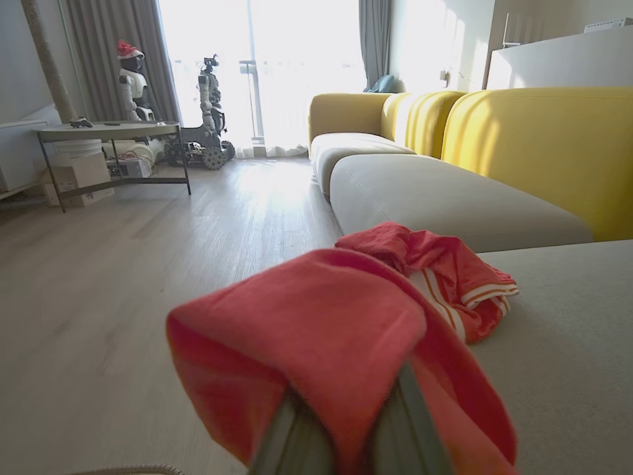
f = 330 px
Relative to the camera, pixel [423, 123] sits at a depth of 74.6 in.
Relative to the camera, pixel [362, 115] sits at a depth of 110.8 in.
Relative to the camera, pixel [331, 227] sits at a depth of 68.6 in.
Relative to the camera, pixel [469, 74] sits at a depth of 77.9 in.
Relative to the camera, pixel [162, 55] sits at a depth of 130.5 in.
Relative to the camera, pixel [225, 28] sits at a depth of 137.0 in.
